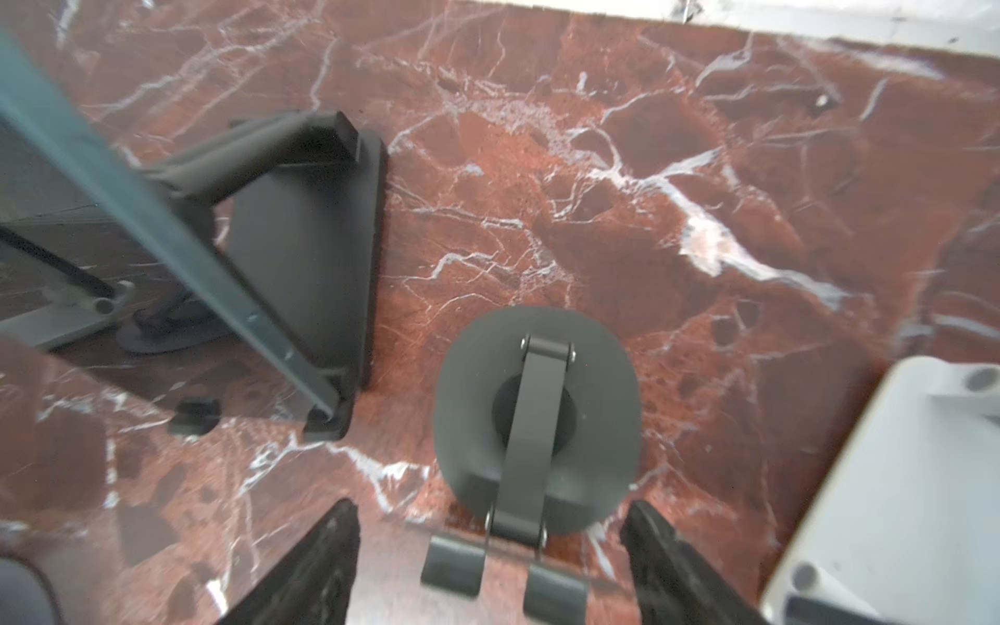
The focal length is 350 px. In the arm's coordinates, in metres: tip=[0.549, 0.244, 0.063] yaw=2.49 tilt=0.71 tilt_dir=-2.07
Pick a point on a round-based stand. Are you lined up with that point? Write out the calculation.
Round-based stand: pixel (599, 437)
Spot straight below the gripper: (491, 494)
Gap right in the picture ≈ 0.040 m
Gap up in the picture ≈ 0.015 m
Picture right, in the arm's axes = (cos(yaw), sin(yaw)) = (cos(2.49), sin(2.49)) = (-0.795, 0.606)
Picture up, in the arm's axes = (-sin(yaw), cos(yaw)) = (-0.606, -0.795)
Move = gap right × picture right + gap up × picture up = 0.040 × (-0.795, 0.606) + 0.015 × (-0.606, -0.795) = (-0.041, 0.012) m
New position = tip + move = (0.549, 0.244) + (-0.041, 0.012) = (0.508, 0.256) m
Distance to move = √((-0.041)² + 0.012²) = 0.043 m
Lined up (within 0.02 m)? 0.043 ≥ 0.02, so no
